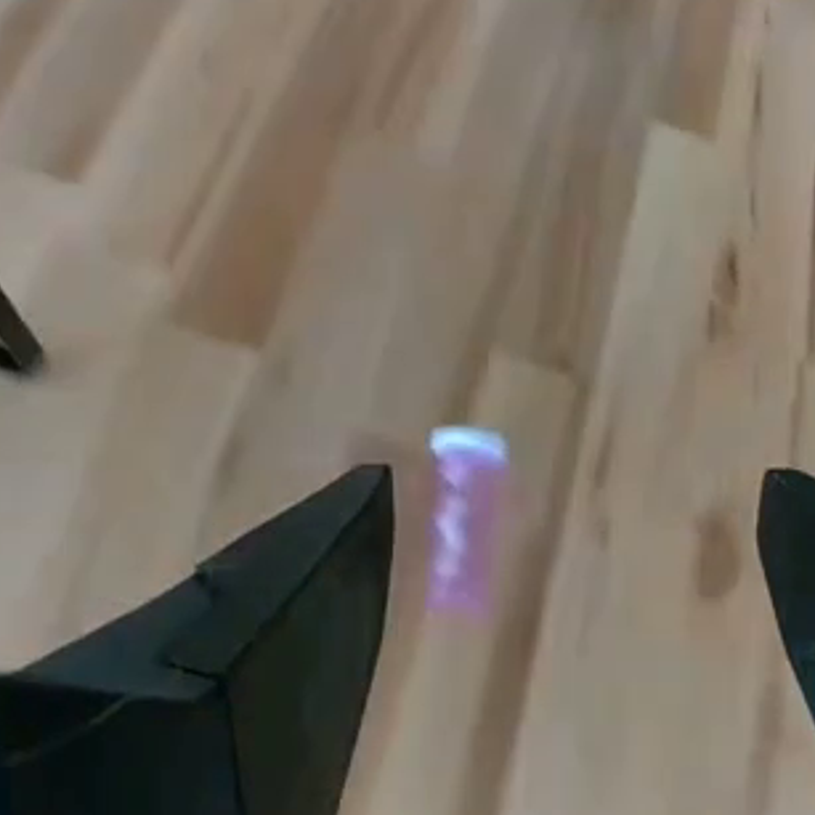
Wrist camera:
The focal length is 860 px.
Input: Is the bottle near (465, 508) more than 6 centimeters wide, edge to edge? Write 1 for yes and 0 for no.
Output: 0
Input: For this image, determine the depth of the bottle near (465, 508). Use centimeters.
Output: I'd say 33 centimeters.
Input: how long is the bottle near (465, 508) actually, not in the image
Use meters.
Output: Looks like 0.07 meters.
